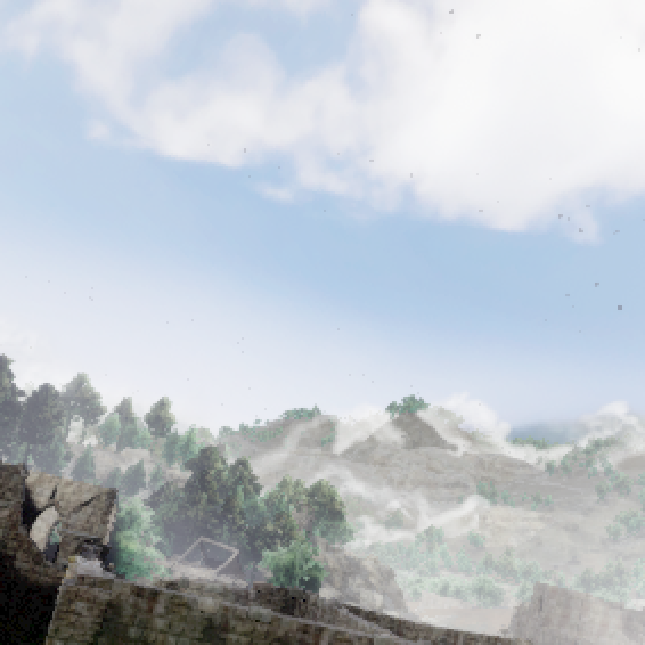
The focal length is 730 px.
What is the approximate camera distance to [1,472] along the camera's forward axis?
3153 cm

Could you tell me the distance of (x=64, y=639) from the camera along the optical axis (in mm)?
18265

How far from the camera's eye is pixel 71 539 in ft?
105

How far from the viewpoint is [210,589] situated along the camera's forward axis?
28918mm

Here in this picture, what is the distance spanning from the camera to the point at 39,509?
1439 inches

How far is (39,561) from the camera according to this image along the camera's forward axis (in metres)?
31.0

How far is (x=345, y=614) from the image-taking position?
2551 centimetres
